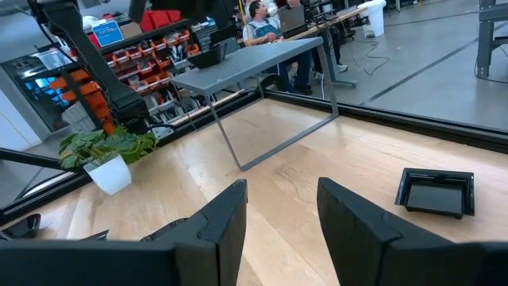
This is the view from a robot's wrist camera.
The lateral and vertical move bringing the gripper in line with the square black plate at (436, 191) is 180 mm to the right and 84 mm down.
